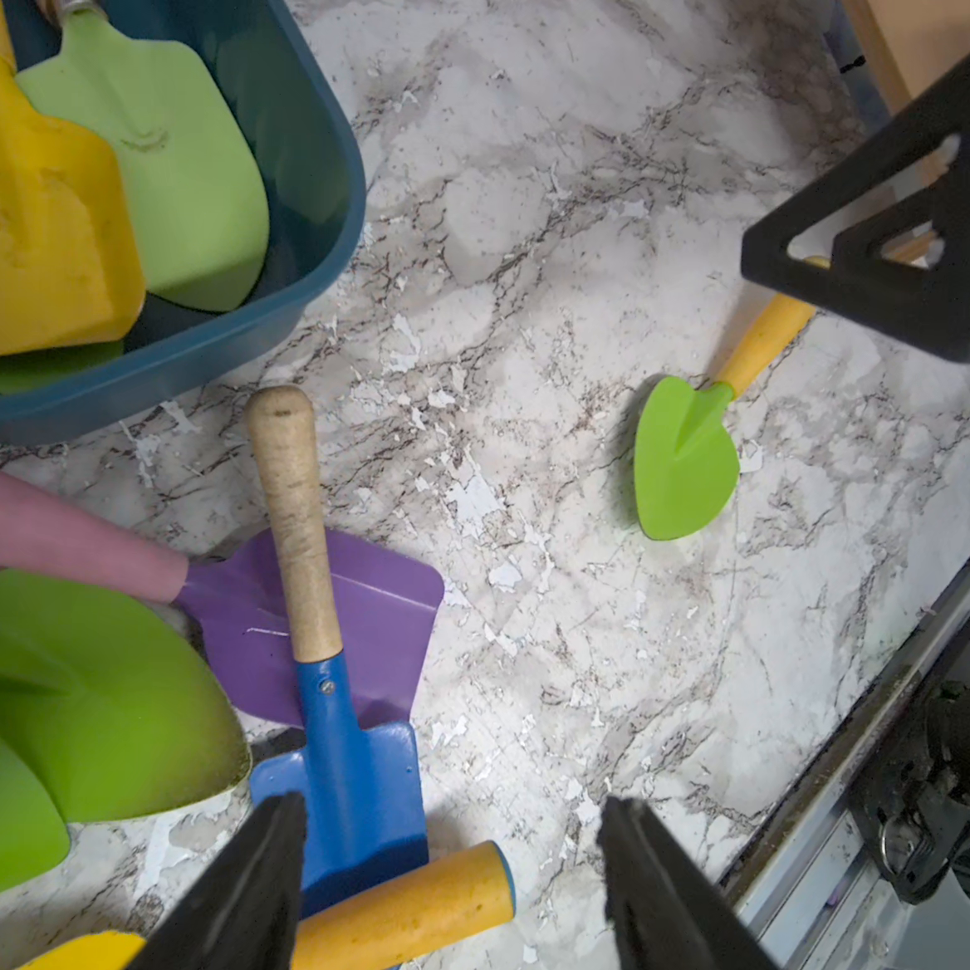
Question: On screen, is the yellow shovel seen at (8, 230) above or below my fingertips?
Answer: The yellow shovel seen at (8, 230) appears above the fingertips in the shot.

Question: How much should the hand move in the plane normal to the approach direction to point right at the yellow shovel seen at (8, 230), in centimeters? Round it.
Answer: To line the gripper up with the yellow shovel seen at (8, 230) in its own frame, it should move 15 cm left and 8 cm up.

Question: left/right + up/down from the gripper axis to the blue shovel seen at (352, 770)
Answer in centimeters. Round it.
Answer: Aligning the claw with the blue shovel seen at (352, 770) in the gripper frame takes 4 cm left and 9 cm down.

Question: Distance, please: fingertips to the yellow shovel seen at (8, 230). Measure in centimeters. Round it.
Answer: The fingertips are 23 cm from the yellow shovel seen at (8, 230).

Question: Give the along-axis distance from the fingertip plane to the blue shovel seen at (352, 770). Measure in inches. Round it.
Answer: Roughly 3 in.

